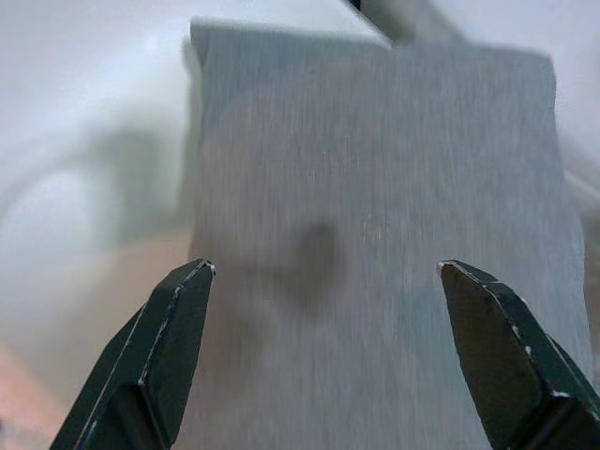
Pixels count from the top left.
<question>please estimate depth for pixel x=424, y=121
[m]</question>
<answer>0.20</answer>
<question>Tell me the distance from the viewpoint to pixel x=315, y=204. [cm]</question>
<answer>18</answer>
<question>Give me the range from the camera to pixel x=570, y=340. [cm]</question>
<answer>18</answer>
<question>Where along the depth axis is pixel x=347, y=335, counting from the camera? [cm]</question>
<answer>17</answer>
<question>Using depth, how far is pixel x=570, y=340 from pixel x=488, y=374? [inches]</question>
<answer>5</answer>
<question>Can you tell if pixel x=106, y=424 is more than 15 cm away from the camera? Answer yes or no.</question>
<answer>no</answer>
